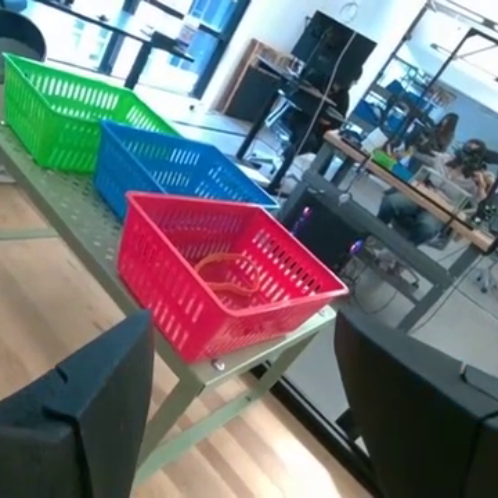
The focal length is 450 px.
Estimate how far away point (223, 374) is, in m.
0.289
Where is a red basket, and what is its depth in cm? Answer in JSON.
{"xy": [181, 228], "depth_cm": 33.9}
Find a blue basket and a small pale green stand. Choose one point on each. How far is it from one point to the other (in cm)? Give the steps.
Blue basket: at (181, 172), depth: about 46.2 cm
Small pale green stand: at (61, 194), depth: about 36.8 cm
Difference across the image: about 9.9 cm
Depth difference = 46.2 - 36.8 = 9.4 cm
Distance = sqrt(difference across the image^2 + depth difference^2) = sqrt(9.9^2 + 9.4^2) = 13.7 cm
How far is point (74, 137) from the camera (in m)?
0.375
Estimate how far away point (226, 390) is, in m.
0.484
